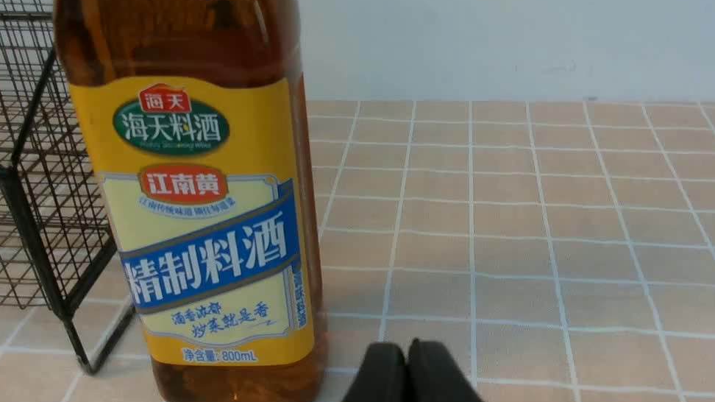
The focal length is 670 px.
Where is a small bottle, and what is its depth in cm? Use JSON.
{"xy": [176, 18], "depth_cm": 19.7}
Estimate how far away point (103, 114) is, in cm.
21.5
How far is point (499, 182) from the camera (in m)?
0.473
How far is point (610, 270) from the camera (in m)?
0.390
